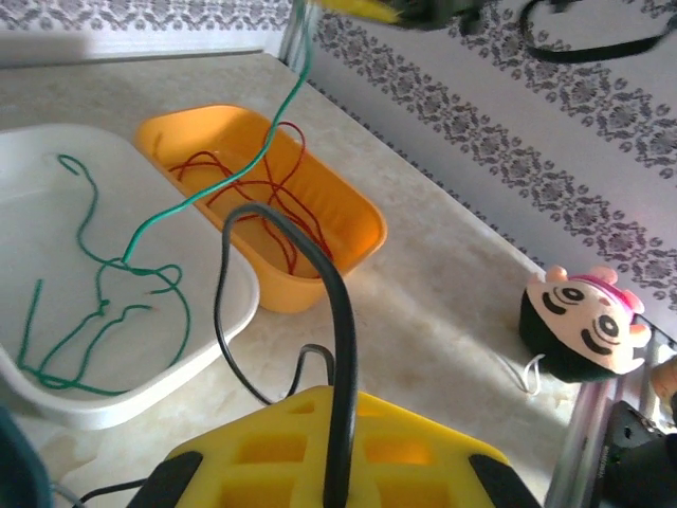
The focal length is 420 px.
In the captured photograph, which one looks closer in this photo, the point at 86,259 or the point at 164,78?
the point at 86,259

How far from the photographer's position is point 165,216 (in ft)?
1.114

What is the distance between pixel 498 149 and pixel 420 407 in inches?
18.09

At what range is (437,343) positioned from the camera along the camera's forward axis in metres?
0.432

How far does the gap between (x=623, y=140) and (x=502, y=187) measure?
17.3cm

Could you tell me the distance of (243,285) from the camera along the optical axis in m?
0.315

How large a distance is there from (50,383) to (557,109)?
66.7 centimetres

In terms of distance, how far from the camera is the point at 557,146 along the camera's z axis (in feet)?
1.988

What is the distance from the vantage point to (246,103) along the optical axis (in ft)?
2.021

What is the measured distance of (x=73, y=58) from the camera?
0.530 m

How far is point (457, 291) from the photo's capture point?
50.2 centimetres

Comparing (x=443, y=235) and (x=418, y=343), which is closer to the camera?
(x=418, y=343)

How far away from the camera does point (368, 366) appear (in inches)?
14.99

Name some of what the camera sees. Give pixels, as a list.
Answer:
- black cable (342, 339)

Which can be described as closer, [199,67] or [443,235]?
[443,235]

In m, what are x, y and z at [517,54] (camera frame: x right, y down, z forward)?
(0.268, -0.292, 0.592)

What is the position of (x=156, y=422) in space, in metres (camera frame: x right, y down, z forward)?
(-0.121, 0.114, 0.284)

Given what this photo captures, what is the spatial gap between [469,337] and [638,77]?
40.0cm
